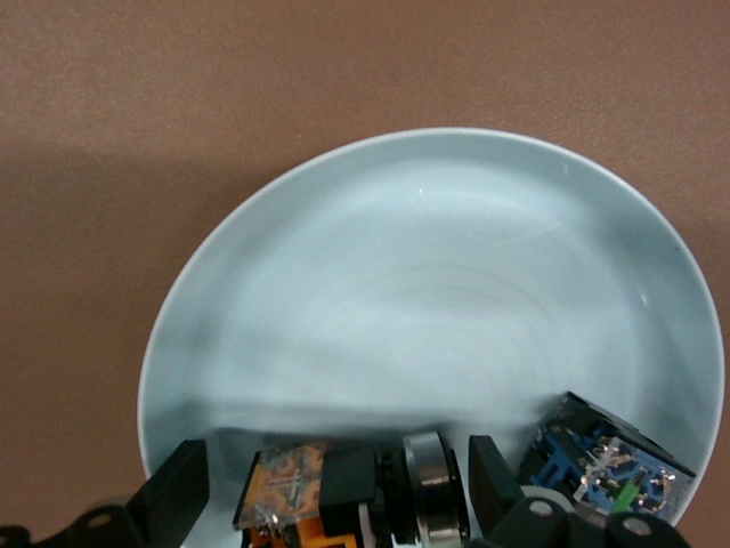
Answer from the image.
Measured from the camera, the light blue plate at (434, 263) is 0.14 metres away.
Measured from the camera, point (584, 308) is 0.15 metres away.
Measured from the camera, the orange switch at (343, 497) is 0.13 metres away.
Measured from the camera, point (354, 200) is 0.14 metres away.
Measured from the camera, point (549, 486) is 0.14 metres away.
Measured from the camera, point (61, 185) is 0.13 metres away.
